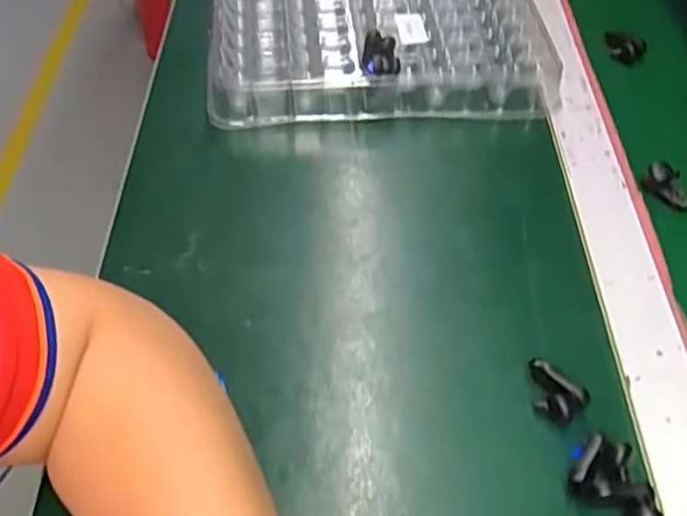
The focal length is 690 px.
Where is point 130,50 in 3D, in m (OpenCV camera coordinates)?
(-0.526, -0.513, 1.696)

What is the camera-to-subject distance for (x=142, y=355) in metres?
0.29

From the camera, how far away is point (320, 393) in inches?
14.37

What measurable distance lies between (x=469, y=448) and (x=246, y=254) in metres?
0.17

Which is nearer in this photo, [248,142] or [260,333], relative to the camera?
[260,333]

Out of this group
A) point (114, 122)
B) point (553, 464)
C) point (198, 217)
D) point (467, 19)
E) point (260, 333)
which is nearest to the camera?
point (553, 464)

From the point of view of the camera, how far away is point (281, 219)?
43.8 cm

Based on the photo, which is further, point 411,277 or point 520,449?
point 411,277

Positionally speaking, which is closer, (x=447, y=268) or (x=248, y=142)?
(x=447, y=268)

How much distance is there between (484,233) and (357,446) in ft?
0.55

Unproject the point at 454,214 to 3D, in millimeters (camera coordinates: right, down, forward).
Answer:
(73, -28, 447)

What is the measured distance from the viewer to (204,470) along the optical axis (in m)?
0.26

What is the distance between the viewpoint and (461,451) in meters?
0.35

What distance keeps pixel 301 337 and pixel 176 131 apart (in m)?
0.20

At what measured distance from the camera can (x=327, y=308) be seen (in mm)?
400

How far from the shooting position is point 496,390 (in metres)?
0.37

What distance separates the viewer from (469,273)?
41.9 centimetres

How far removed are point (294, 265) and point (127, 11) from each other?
5.001 feet

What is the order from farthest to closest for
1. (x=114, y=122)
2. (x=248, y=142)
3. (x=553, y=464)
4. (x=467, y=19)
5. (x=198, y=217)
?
(x=114, y=122) > (x=467, y=19) > (x=248, y=142) > (x=198, y=217) > (x=553, y=464)

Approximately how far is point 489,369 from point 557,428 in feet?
0.15

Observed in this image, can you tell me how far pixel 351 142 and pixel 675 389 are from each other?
262mm

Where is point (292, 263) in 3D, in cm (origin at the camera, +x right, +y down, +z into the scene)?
(-3.1, 0.3, 41.8)

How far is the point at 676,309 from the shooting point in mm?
407
